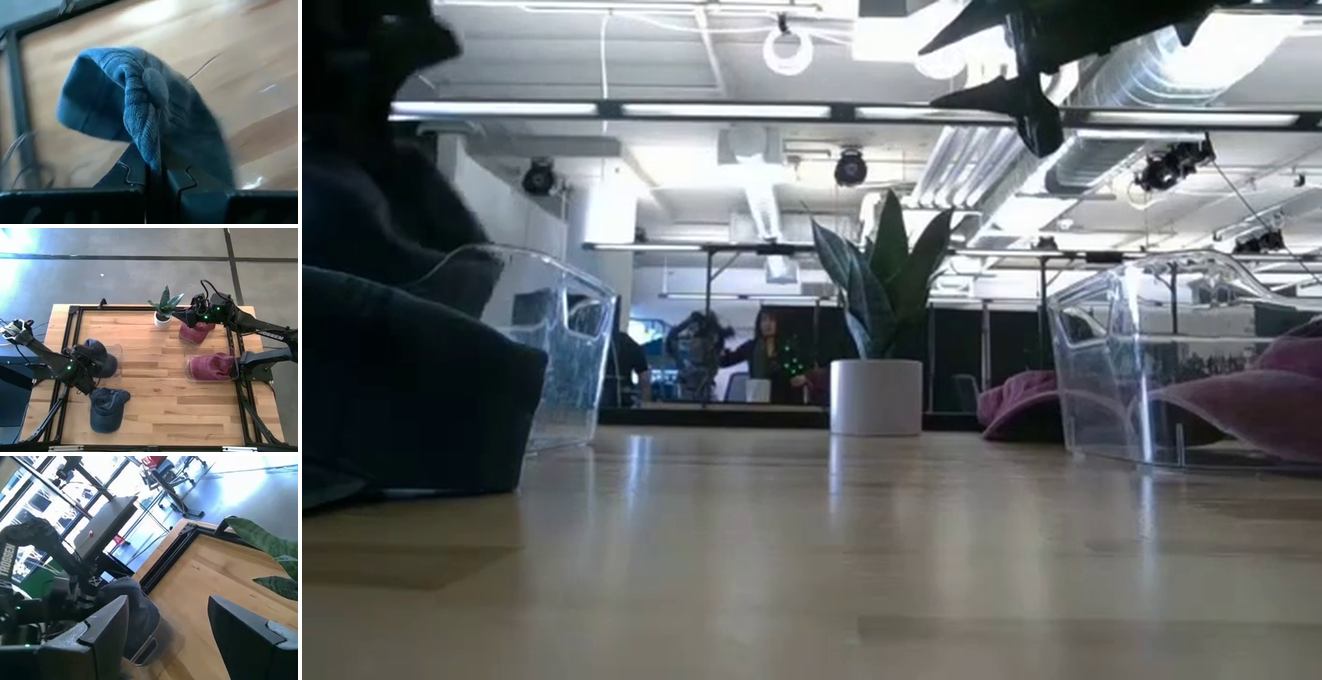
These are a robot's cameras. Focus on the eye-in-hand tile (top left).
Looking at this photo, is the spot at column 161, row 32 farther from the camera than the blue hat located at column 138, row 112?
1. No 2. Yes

2.

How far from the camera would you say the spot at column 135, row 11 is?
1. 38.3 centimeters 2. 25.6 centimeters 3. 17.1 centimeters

1.

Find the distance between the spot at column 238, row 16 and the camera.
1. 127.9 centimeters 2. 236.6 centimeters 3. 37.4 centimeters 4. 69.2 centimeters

3.

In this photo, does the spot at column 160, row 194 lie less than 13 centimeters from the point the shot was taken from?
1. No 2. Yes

2.

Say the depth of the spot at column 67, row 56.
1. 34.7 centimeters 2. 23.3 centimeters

1.

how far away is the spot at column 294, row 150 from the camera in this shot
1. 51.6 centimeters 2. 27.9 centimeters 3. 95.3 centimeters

2.

